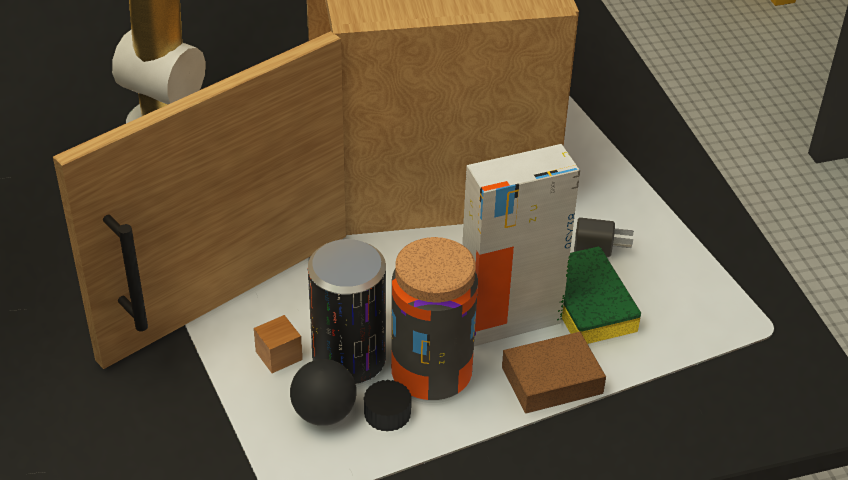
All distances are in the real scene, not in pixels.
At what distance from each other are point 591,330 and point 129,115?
0.544 m

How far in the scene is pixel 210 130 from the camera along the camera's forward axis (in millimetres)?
1161

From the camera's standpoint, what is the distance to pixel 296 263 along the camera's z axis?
4.386 feet

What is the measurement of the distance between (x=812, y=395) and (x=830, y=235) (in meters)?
1.548

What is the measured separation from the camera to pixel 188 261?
48.48 inches

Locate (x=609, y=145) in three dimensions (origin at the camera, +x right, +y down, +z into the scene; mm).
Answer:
(198, -101, 1485)

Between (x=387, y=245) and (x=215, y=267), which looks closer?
(x=215, y=267)

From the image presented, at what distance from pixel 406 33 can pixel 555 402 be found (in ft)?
1.145

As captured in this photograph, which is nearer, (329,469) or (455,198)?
(329,469)

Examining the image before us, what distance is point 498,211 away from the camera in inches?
45.69

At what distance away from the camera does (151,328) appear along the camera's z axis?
49.09 inches

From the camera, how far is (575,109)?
5.021 ft

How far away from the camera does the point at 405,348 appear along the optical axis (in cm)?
117.9

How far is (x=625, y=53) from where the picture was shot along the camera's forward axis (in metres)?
1.615

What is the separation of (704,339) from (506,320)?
0.609 ft

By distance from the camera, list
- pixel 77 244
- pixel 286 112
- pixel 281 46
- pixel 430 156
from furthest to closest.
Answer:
pixel 281 46 > pixel 430 156 > pixel 286 112 > pixel 77 244

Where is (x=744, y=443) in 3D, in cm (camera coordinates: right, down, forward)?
(27.5, 17.5, 119.3)
